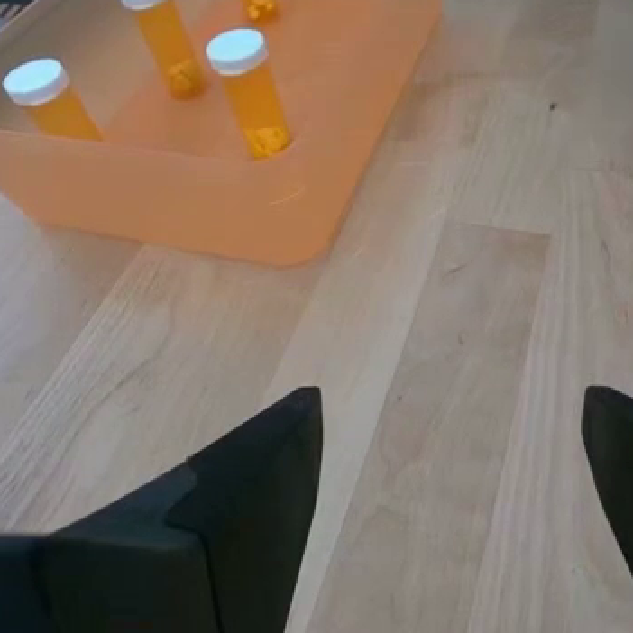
Q1. If the orange bin seen at x=165, y=184 gets towed away from the middle of the image, which side goes last, left or right?
A1. right

Q2. If this photo were printed on thin paper and viewed from the front, which side would the narrower bottle seen at x=35, y=83 be on, right or left?
A2. left

Q3. Suppose you stand behind the camera facing the same way. Which shoulder, left or right, is the orange bin seen at x=165, y=184 closer to?
A3. left

Q4. Counting pixel columns from the left edge, does the narrower bottle seen at x=35, y=83 sit in a lower-numbered column than the white cap seen at x=237, y=49?
A4. yes

